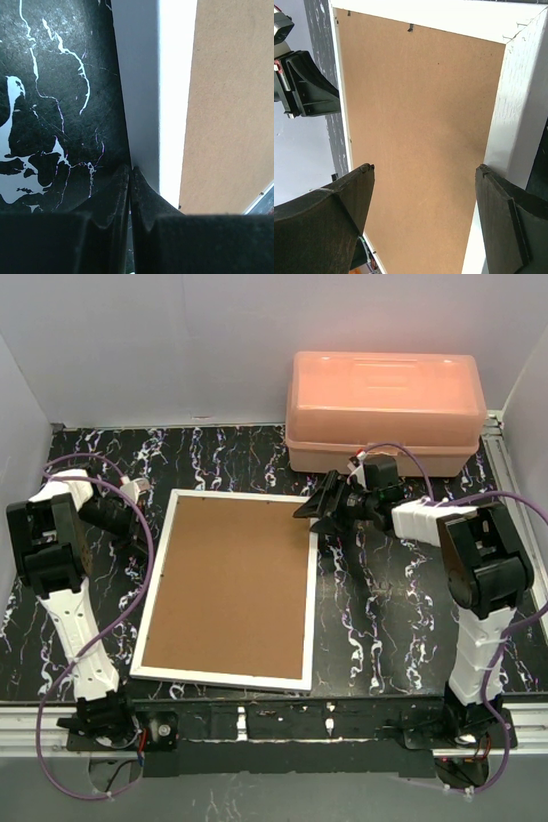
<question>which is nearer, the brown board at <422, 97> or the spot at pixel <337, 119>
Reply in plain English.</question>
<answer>The closer one is the brown board at <422, 97>.</answer>
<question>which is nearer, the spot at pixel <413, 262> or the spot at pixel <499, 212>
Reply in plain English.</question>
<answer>The closer one is the spot at pixel <499, 212>.</answer>
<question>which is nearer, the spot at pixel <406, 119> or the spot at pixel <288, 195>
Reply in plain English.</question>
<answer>The closer one is the spot at pixel <406, 119>.</answer>
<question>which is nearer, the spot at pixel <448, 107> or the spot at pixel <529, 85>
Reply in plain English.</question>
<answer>The closer one is the spot at pixel <529, 85>.</answer>
